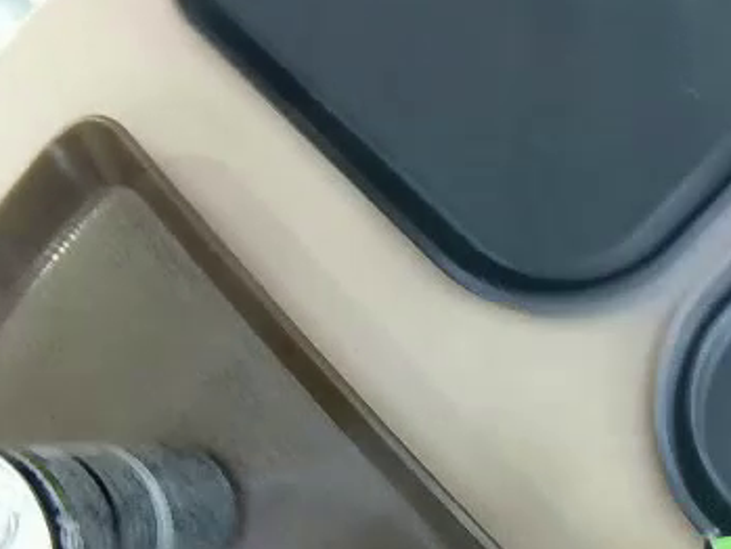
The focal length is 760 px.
**Question:** From the viewpoint of this shot, is the grey can near (x=86, y=535) under 9 centimetres away? Return a boolean.
**Answer:** False

**Question:** From the viewpoint of this shot, is the brown tray near (x=179, y=357) under 20 centimetres away? Return a boolean.
**Answer:** False

**Question:** From the viewpoint of this shot, is the point at (x=725, y=378) under 40 centimetres away? Return a boolean.
**Answer:** True

**Question:** From the viewpoint of this shot, is the point at (x=434, y=428) under 16 centimetres away? Return a boolean.
**Answer:** False

**Question:** From the viewpoint of this shot, is the point at (x=250, y=78) under 40 centimetres away? Return a boolean.
**Answer:** True

